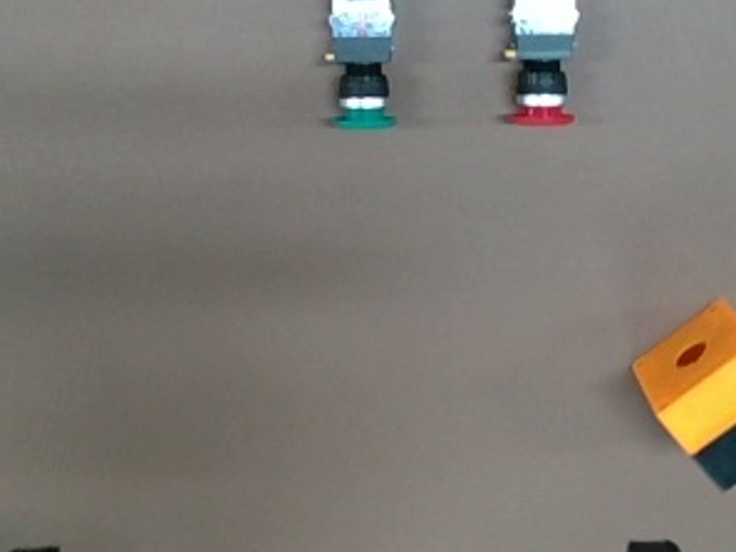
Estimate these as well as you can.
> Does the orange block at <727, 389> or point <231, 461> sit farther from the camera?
Point <231, 461>.
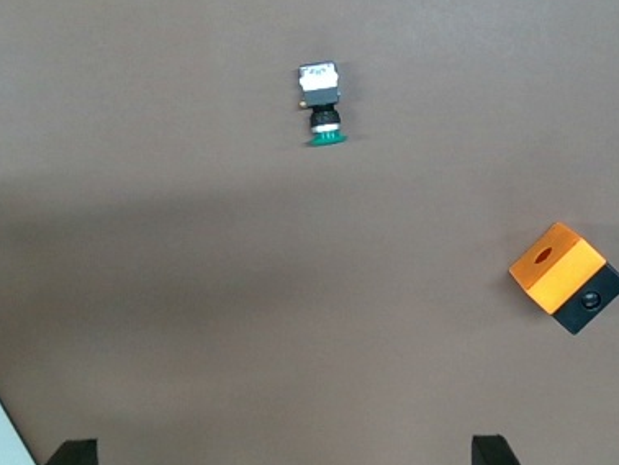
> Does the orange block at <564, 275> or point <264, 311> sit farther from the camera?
Point <264, 311>.
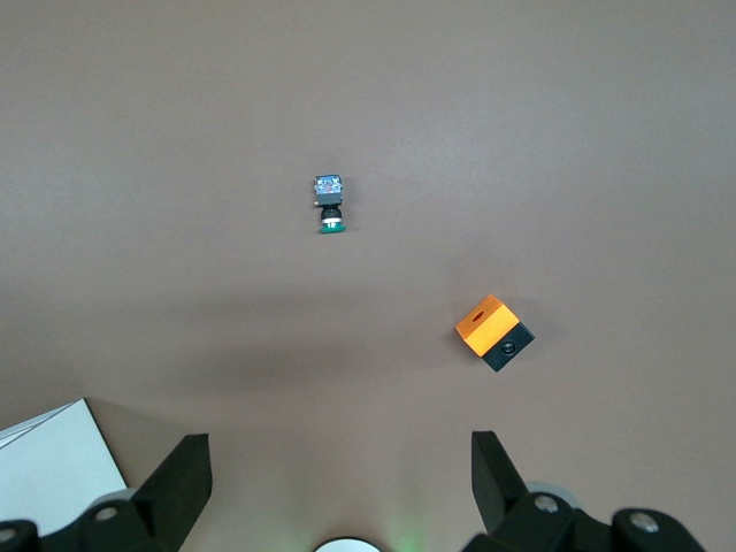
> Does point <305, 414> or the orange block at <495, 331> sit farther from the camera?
Point <305, 414>.
